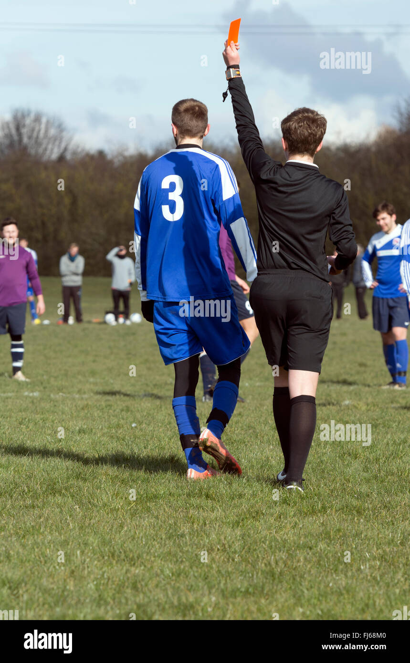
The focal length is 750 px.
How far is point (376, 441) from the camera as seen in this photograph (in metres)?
6.07

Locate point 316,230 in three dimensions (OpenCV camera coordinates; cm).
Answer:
(62, -57, 421)

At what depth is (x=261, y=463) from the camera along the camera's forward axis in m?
5.20

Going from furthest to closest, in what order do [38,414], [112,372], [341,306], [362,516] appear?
[341,306]
[112,372]
[38,414]
[362,516]

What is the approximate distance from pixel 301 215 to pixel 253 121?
2.36 feet

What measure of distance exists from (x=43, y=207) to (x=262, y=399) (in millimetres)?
45217

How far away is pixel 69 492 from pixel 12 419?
112 inches

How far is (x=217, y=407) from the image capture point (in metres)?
4.75

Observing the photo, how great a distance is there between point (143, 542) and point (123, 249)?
18.8m

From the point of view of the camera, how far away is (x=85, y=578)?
10.0 ft

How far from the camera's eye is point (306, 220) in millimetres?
4180

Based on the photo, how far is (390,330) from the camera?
1058cm

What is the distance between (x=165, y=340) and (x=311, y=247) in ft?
3.67

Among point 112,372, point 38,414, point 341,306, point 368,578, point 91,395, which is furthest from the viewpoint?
point 341,306

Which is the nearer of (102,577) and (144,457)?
(102,577)

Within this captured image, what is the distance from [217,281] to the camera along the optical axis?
4676 mm

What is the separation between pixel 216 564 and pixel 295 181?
213 centimetres

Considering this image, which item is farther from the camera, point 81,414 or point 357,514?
point 81,414

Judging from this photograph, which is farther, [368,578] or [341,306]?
[341,306]

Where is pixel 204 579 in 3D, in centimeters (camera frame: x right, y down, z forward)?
(0, 101, 306)

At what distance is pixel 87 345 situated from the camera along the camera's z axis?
16.3 meters

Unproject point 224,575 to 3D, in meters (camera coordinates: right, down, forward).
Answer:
(0.08, 1.00, 3.09)
